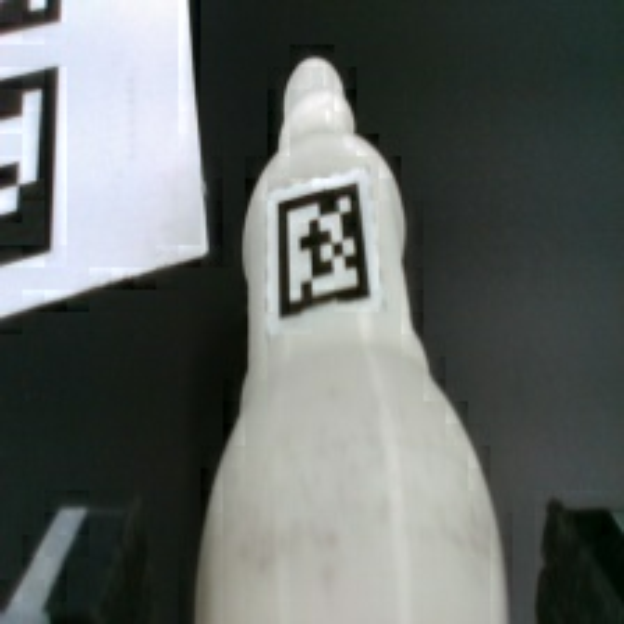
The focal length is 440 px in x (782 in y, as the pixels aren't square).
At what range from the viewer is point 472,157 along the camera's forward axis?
0.531ft

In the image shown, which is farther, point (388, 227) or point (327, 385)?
point (388, 227)

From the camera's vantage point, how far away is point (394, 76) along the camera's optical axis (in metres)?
0.17

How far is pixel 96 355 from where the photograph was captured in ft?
0.44

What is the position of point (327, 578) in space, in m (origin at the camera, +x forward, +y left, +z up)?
(0.064, -0.002, -0.022)

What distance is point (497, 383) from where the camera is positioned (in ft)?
0.45

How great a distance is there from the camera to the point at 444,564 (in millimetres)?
67

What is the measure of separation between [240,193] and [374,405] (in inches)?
3.66

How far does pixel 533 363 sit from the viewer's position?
139 mm

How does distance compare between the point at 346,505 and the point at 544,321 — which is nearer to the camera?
the point at 346,505

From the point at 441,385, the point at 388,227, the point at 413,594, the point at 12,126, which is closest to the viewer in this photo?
the point at 413,594

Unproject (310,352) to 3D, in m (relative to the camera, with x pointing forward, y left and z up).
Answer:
(0.086, 0.001, -0.005)

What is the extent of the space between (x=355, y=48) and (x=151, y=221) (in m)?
0.09

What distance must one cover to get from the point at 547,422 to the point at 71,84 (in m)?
0.18

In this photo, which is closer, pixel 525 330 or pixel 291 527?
pixel 291 527

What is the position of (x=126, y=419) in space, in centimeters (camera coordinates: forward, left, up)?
(13.0, 5.6, -1.9)

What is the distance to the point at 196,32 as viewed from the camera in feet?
0.57

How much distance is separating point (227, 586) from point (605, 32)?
0.20 m

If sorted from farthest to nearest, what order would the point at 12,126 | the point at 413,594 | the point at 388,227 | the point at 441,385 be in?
the point at 12,126, the point at 441,385, the point at 388,227, the point at 413,594

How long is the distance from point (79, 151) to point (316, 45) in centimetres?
9.0

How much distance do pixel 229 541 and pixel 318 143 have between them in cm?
6.4

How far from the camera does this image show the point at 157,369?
5.31 inches

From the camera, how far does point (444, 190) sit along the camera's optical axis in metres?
0.16
